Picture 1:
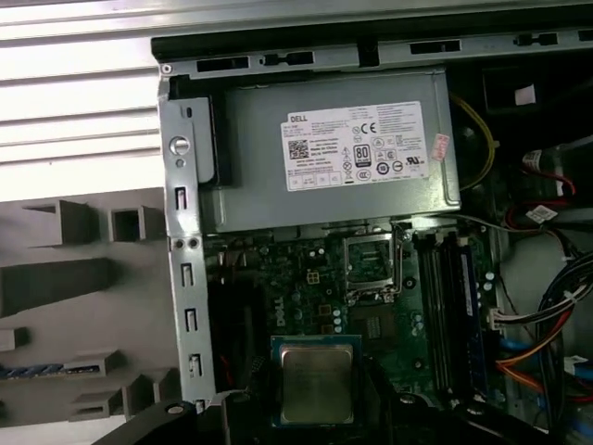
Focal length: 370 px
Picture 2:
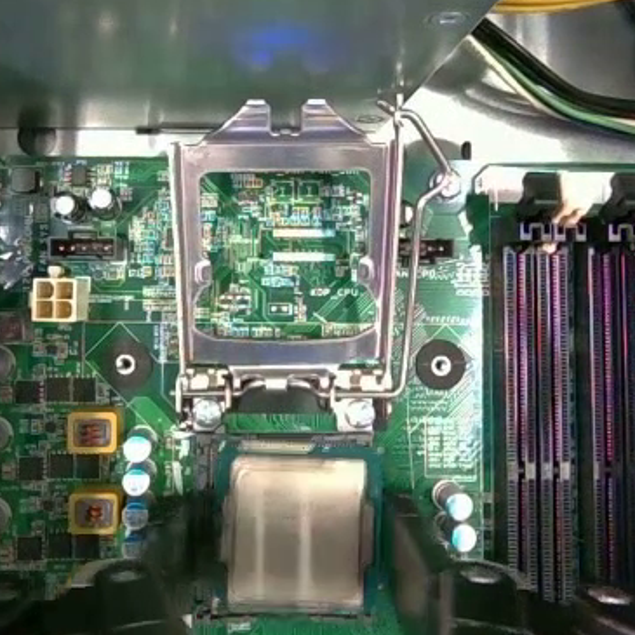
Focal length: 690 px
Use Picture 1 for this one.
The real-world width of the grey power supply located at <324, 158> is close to 7.7 centimeters.
